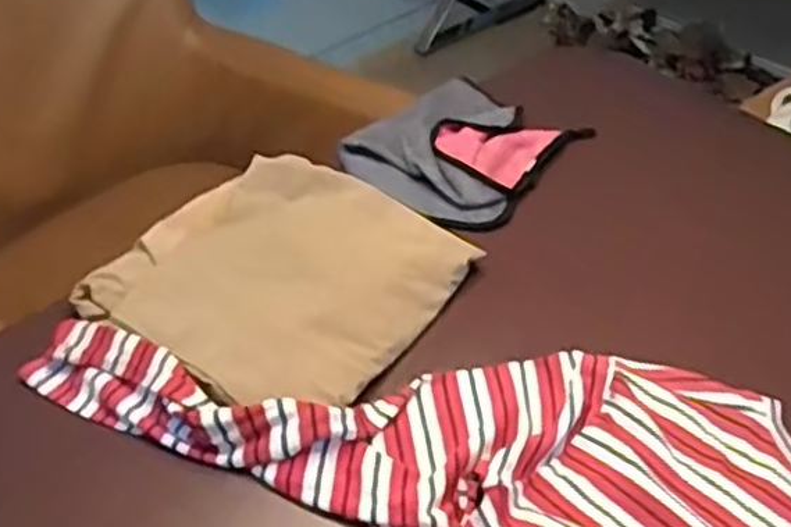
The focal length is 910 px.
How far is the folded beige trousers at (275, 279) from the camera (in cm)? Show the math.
Edge pixels: (69, 300), (482, 251)
Real span ≈ 34.2 cm
Span in the image = √((482 - 69)² + (300 - 251)²) = 416 px
Depth = focal length × real span / span in the image = 910 × 34.2 / 416 = 74.8 cm
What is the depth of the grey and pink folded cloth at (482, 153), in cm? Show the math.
Edge pixels: (339, 158), (594, 130)
Real span ≈ 26.4 cm
Span in the image = √((594 - 339)² + (158 - 130)²) = 257 px
Depth = focal length × real span / span in the image = 910 × 26.4 / 257 = 93.5 cm
